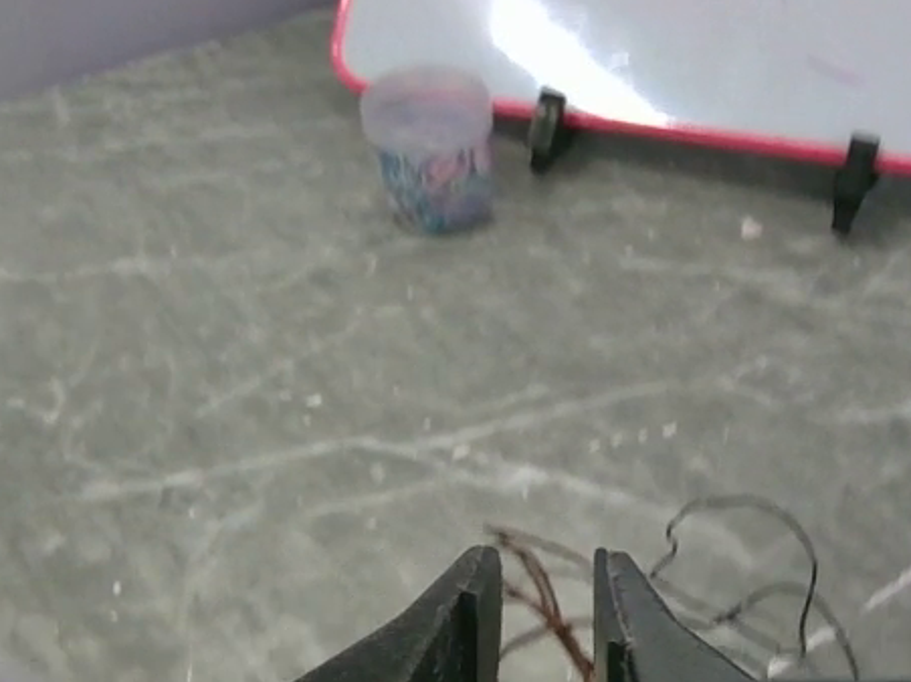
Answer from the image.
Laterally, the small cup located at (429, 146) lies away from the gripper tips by 6 cm left.
